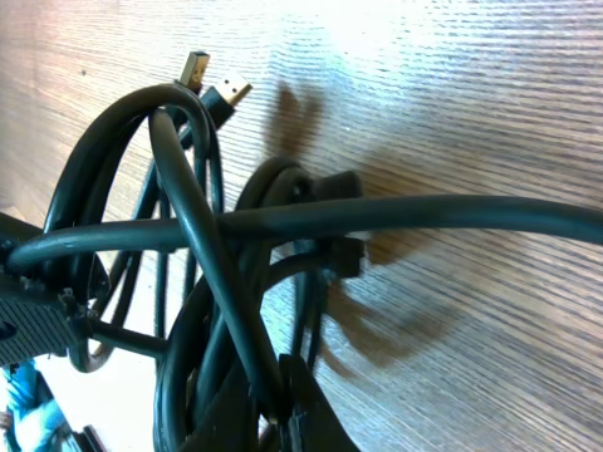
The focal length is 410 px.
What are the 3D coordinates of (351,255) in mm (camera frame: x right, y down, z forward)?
(17, 10, 141)

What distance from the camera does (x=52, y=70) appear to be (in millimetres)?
374

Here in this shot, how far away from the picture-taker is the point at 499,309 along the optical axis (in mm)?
132

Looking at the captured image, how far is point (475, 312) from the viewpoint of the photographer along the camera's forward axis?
0.451 feet

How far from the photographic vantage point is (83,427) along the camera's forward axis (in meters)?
0.461

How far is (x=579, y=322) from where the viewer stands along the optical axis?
118mm

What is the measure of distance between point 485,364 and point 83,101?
0.348m

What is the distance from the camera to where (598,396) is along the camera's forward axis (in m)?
0.118

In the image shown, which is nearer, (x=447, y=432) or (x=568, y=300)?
(x=568, y=300)

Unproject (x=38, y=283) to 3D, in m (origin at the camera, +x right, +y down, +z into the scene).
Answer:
(-0.061, 0.013, 0.090)

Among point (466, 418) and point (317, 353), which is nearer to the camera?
point (466, 418)

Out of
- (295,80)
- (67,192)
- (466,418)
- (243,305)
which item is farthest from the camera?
(295,80)

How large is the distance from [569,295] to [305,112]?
0.114 m

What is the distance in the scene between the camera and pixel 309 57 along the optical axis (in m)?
0.168

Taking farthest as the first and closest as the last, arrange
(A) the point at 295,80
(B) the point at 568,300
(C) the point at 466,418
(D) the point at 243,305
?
1. (A) the point at 295,80
2. (C) the point at 466,418
3. (B) the point at 568,300
4. (D) the point at 243,305

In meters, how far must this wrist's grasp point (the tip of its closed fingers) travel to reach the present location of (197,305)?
0.024

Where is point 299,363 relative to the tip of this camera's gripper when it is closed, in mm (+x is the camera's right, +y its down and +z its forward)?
(6, -6, -10)

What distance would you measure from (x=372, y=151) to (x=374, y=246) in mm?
36

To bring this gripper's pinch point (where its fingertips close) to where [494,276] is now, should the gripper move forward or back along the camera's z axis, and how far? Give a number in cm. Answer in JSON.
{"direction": "forward", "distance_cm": 3.7}

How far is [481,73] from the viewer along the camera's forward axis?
0.125 metres

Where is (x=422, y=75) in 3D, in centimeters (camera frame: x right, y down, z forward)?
(4.0, -5.0, 13.8)

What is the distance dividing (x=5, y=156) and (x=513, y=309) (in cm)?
65.6

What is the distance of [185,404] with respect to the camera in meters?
0.097

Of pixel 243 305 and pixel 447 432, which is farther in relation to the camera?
pixel 447 432

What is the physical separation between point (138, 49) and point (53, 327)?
0.730 ft

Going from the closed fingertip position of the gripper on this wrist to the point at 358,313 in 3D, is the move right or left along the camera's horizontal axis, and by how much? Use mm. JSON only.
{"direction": "right", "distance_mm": 30}

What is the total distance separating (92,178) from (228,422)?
0.236ft
